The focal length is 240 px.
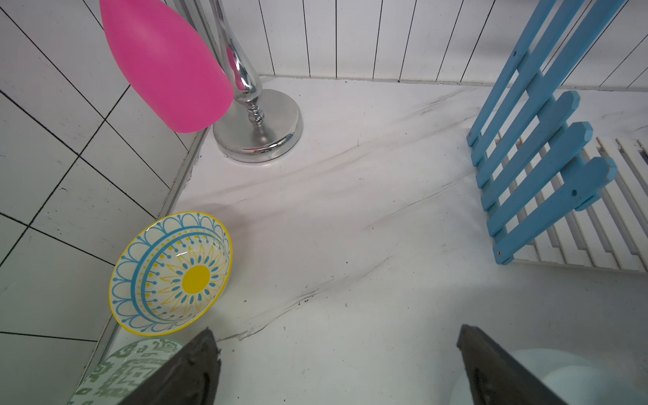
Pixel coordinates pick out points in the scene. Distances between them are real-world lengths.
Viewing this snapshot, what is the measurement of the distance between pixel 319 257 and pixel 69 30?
35.4 centimetres

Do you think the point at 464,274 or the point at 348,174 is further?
the point at 348,174

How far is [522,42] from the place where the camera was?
0.898 ft

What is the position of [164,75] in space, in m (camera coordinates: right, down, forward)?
(-0.143, -0.107, 0.223)

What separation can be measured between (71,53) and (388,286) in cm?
42.1

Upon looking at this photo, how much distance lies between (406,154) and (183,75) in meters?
0.308

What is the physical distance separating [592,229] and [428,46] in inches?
14.52

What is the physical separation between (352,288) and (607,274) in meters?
0.314

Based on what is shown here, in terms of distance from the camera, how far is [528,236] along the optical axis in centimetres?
24.5

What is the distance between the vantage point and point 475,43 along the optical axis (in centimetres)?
43.0

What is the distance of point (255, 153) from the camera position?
0.378 m

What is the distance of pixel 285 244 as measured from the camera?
1.051 feet

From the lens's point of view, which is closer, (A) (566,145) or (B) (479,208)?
(A) (566,145)

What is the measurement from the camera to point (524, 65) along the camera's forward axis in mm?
268

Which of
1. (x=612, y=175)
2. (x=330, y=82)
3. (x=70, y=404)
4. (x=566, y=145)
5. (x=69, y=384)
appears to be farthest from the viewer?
(x=330, y=82)

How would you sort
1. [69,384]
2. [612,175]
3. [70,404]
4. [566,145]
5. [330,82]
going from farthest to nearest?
1. [330,82]
2. [69,384]
3. [70,404]
4. [566,145]
5. [612,175]

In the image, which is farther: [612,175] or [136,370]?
[136,370]

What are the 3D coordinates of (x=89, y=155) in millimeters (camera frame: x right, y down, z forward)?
(-269, -51, 291)

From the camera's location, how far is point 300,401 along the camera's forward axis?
0.244 metres

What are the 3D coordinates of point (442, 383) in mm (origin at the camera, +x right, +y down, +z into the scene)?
(120, 171, 245)

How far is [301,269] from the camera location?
0.999 feet

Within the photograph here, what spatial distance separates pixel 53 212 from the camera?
0.260 m

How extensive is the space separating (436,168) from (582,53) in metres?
0.193
